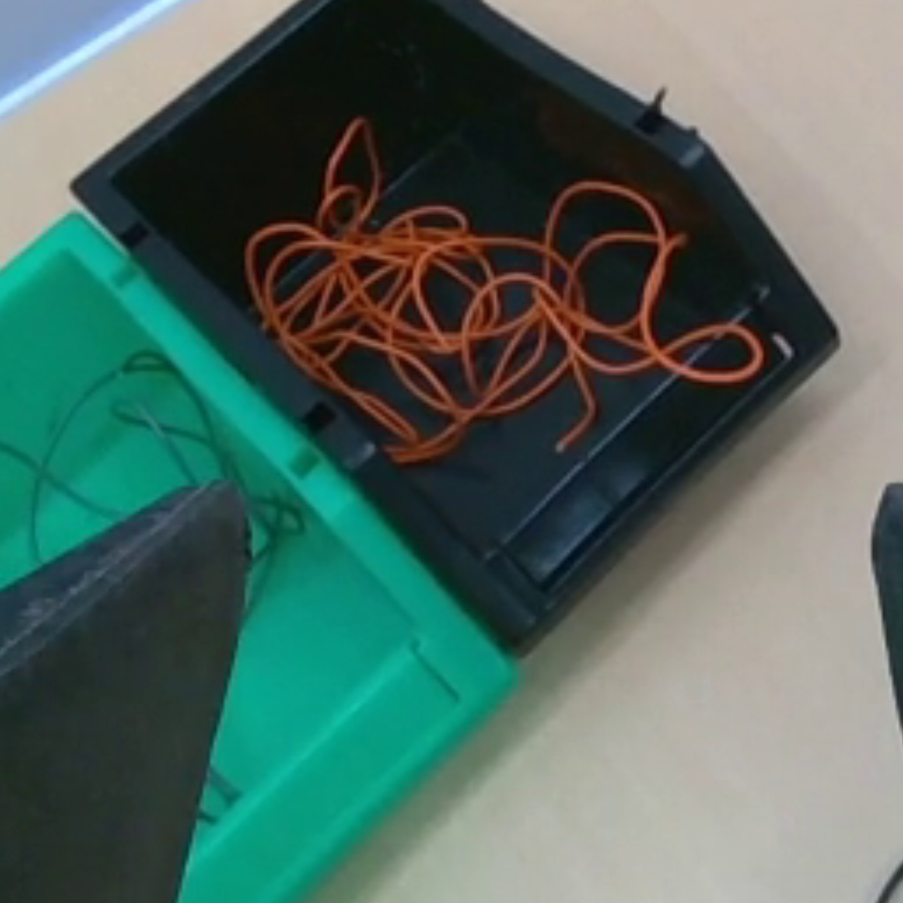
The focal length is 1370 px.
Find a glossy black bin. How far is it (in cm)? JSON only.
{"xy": [488, 120], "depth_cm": 43.4}
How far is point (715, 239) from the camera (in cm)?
35.8
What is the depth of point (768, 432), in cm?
38.7
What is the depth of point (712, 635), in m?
0.363
